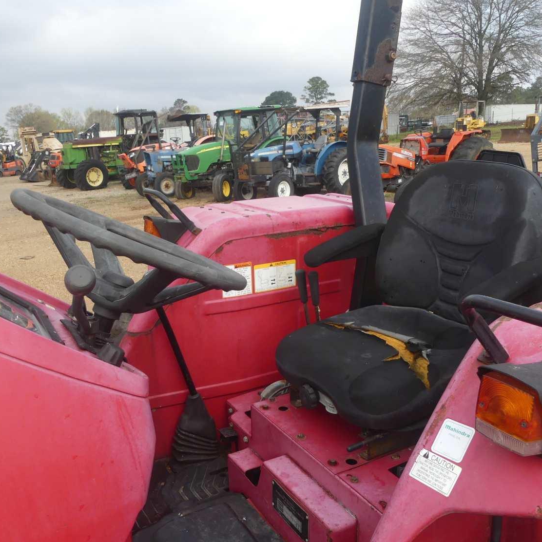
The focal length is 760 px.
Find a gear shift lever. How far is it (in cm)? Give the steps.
Position in the image: (79, 292)
Edge pixels: (78, 265), (83, 333)
Size in the image = sqrt((83 - 78)^2 + (333 - 265)^2) = 68 px
True size ≈ 12.2 cm
Distance from the camera = focal length * true size / size in the image = 760 * 12.2 / 68 = 136.4 cm
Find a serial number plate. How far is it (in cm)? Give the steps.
Position in the image: (290, 511)
Edge pixels: (273, 480), (307, 541)
Size in the image = sqrt((307 - 273)^2 + (541 - 480)^2) = 70 px
True size ≈ 15.9 cm
Distance from the camera = focal length * true size / size in the image = 760 * 15.9 / 70 = 172.6 cm
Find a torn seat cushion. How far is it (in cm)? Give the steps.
Position in the image: (370, 367)
Edge pixels: (278, 363), (460, 360)
Size in the image = sqrt((460 - 278)^2 + (363 - 360)^2) = 182 px
True size ≈ 44.4 cm
Distance from the camera = focal length * true size / size in the image = 760 * 44.4 / 182 = 185.4 cm
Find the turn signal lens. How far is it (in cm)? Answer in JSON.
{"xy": [512, 415], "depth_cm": 116.9}
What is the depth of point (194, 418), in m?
2.105
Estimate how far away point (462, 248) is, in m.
2.096
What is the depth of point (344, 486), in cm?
167.0
